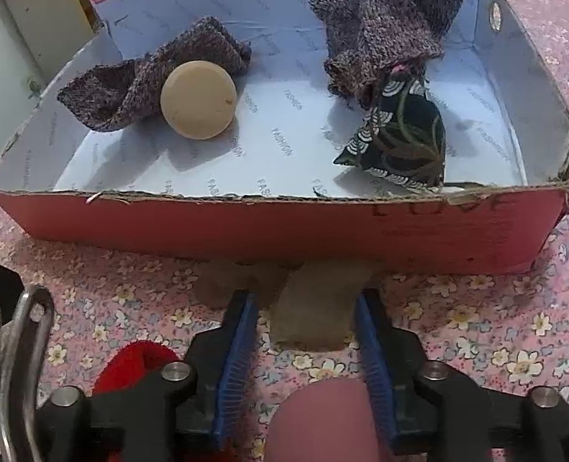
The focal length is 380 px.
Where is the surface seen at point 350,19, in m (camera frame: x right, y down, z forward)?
(0.034, -0.111, 0.174)

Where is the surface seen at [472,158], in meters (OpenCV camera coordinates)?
(0.086, -0.033, 0.155)

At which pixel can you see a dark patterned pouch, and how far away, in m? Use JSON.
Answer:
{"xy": [399, 143], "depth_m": 0.136}

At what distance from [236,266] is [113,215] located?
0.180 ft

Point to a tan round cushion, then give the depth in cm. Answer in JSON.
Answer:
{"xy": [198, 100], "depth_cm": 18.0}

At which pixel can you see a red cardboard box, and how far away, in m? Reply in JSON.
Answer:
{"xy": [430, 231], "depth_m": 0.108}

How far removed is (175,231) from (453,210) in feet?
0.323

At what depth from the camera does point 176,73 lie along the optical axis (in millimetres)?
181

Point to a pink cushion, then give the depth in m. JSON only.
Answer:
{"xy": [326, 459], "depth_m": 0.083}

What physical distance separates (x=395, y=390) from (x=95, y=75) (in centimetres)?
21.5

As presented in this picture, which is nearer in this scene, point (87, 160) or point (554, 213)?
point (554, 213)

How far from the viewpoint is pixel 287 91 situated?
0.704ft

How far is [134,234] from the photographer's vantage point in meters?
0.152

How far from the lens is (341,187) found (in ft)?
0.539

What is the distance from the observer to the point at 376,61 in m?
0.132

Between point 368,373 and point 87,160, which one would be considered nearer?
point 368,373

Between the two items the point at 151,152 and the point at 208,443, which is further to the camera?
the point at 151,152

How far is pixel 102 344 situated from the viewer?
14.8cm

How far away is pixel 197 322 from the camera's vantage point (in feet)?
0.472

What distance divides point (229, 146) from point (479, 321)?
0.148 metres

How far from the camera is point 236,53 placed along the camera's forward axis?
208mm
